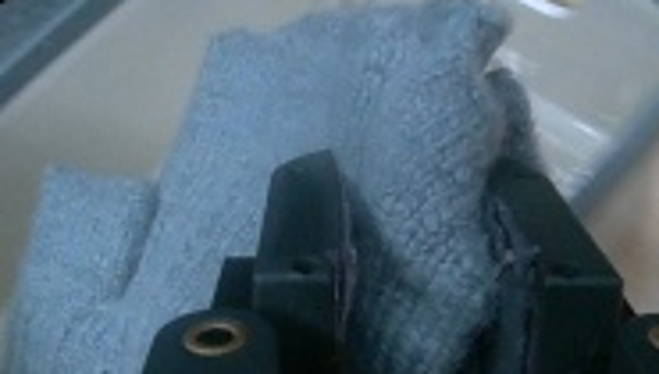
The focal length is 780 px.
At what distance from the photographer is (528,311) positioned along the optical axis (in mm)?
78

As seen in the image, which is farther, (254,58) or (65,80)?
(65,80)

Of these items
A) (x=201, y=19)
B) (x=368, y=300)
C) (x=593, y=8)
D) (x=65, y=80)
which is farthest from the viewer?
(x=201, y=19)

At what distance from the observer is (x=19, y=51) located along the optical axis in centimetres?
28.2

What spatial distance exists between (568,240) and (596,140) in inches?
8.71

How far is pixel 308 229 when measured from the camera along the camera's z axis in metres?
0.08

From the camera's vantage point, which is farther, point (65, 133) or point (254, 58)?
point (65, 133)

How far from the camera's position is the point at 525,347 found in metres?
0.08

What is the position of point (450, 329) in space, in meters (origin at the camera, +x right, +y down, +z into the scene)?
(0.014, 0.016, 0.088)

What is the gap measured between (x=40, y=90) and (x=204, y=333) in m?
0.24

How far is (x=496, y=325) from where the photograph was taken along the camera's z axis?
0.286 ft

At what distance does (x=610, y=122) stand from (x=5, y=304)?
0.25 m

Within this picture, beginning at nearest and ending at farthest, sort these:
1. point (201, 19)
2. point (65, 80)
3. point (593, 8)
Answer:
point (593, 8)
point (65, 80)
point (201, 19)

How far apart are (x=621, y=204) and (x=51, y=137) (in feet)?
0.69

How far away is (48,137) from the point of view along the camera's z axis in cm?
30.0

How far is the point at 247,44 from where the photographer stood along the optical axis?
0.451 feet

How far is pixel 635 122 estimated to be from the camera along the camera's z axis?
7.74 inches

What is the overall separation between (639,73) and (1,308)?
26.3cm

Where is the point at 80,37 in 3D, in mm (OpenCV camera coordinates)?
(-93, -56, 289)

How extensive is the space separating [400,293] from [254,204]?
31 millimetres

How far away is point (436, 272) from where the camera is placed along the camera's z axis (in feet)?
0.30

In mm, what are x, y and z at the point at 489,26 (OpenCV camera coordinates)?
(23, -24, 114)

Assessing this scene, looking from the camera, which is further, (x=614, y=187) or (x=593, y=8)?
(x=593, y=8)
